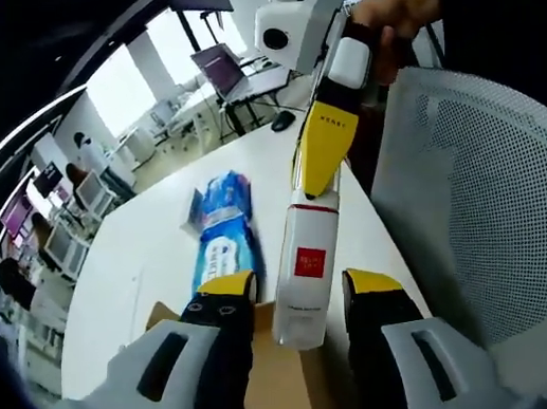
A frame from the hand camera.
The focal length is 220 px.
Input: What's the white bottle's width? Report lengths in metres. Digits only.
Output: 0.026
